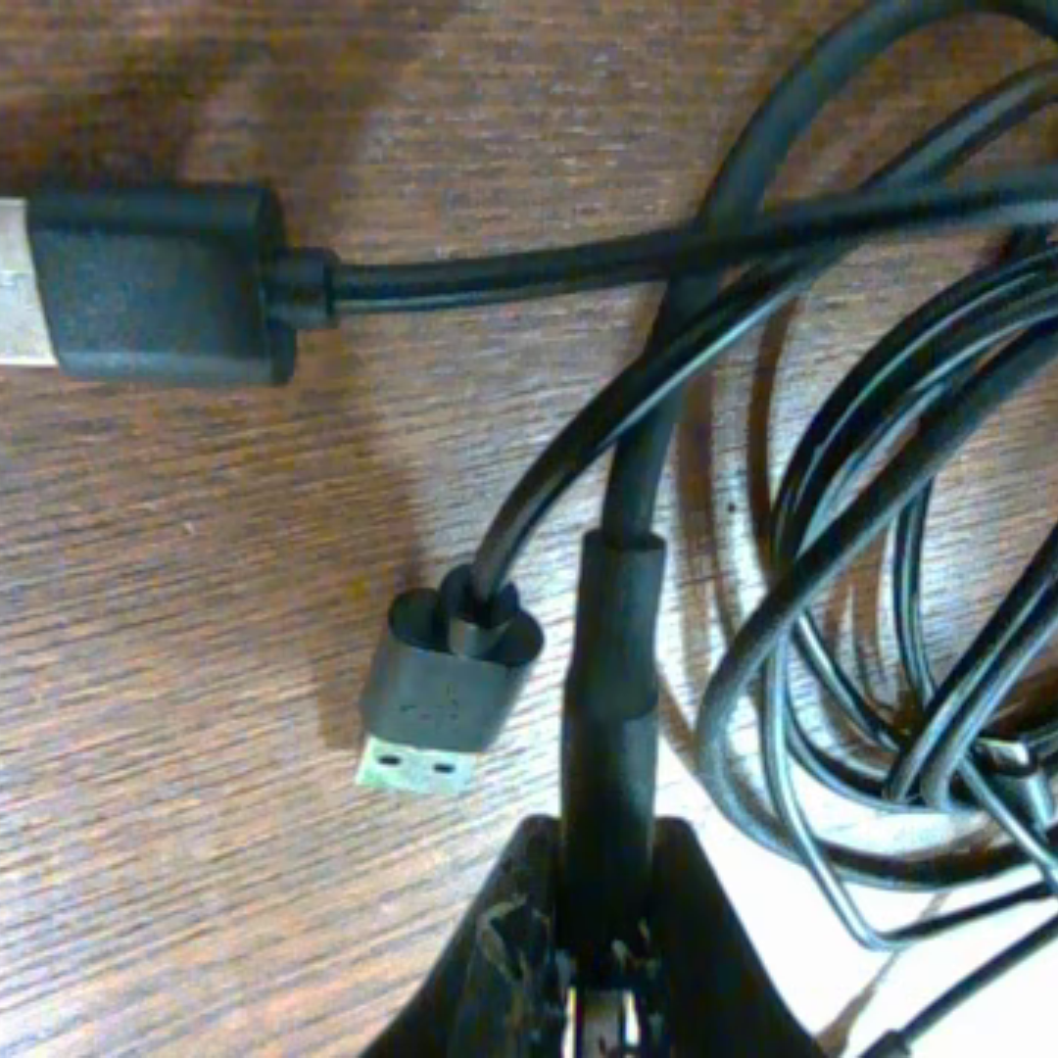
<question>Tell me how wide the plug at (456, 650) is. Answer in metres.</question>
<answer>0.015 m</answer>
